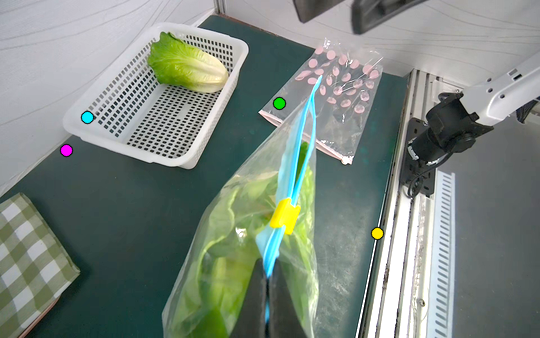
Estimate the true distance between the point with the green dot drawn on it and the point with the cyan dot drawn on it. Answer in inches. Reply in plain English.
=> They're about 16.5 inches apart.
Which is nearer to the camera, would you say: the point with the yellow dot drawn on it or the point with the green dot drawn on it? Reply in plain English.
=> It looks like the point with the yellow dot drawn on it is nearer.
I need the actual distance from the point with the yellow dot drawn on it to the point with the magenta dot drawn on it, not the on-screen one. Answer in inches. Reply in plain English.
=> Best guess: 27.9 inches.
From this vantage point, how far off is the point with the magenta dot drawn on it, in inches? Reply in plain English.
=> It's about 17.2 inches away.
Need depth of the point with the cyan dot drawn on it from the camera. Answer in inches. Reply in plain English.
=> Looks like 14.8 inches.
